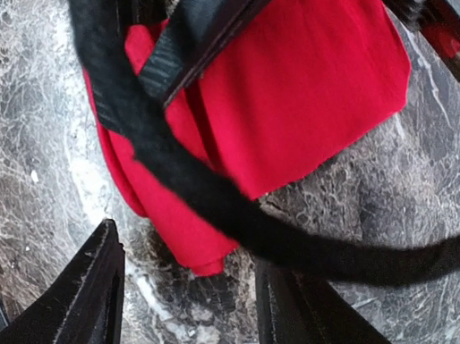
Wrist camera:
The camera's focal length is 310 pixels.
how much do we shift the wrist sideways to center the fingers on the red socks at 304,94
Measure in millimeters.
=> 45 mm to the right.
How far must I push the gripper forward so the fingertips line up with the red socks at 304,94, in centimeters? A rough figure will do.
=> About 6 cm.
